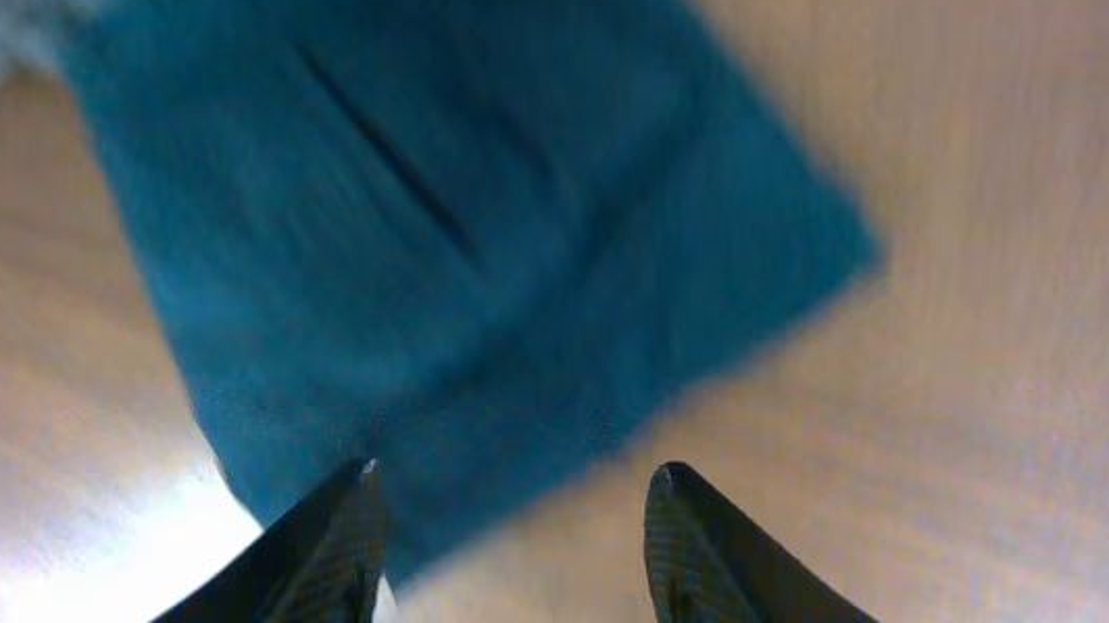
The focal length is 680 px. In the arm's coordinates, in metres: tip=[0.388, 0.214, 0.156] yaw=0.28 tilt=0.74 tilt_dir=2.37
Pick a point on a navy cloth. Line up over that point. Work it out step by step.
Navy cloth: pixel (484, 217)
Spot straight below the gripper: (704, 426)
Offset right in the picture ≈ -0.079 m
Offset up in the picture ≈ 0.080 m
Picture right, in the arm's axes = (cos(yaw), sin(yaw)) = (cos(0.28), sin(0.28)) = (0.961, 0.276)
Picture up, in the arm's axes = (-sin(yaw), cos(yaw)) = (-0.276, 0.961)
Move = offset right × picture right + offset up × picture up = -0.079 × (0.961, 0.276) + 0.080 × (-0.276, 0.961) = (-0.098, 0.055) m
New position = tip + move = (0.388, 0.214) + (-0.098, 0.055) = (0.290, 0.269) m
Distance to move = √((-0.098)² + 0.055²) = 0.112 m
Lined up to begin with (within 0.02 m)? 0.112 ≥ 0.02, so no
